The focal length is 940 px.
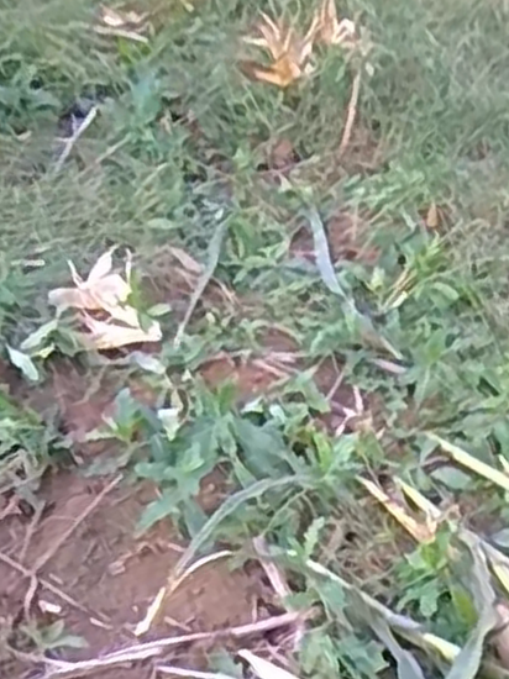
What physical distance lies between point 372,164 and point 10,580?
143.6 centimetres

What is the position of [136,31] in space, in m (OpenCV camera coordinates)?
(-0.288, -0.744, 2.418)

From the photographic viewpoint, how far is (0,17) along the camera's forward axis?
90.67 inches

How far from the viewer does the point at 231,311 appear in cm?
168.2

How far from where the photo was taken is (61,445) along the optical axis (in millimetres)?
1395

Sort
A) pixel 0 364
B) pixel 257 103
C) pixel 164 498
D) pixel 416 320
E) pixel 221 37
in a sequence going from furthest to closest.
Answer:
pixel 221 37 > pixel 257 103 > pixel 416 320 > pixel 0 364 > pixel 164 498

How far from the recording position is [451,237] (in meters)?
1.78

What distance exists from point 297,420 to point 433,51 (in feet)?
4.37

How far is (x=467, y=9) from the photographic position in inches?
105.01

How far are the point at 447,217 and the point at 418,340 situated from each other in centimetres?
36.9

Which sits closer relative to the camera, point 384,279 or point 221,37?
point 384,279

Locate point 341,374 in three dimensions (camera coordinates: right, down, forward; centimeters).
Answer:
(14.6, 6.0, 157.1)

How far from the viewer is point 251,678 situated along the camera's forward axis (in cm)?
102.6

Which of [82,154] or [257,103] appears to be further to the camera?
[257,103]

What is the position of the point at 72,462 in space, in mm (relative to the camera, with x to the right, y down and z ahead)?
(-271, 183, 1380)

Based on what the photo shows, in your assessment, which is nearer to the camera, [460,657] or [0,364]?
[460,657]

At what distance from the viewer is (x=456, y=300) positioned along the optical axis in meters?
1.76

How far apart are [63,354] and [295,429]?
41.2cm

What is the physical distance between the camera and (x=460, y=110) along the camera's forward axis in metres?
2.38

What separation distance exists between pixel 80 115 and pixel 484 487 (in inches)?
50.46

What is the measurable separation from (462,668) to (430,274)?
888 millimetres

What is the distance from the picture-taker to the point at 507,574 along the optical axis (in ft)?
3.86

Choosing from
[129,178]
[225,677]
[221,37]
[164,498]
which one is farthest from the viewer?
[221,37]
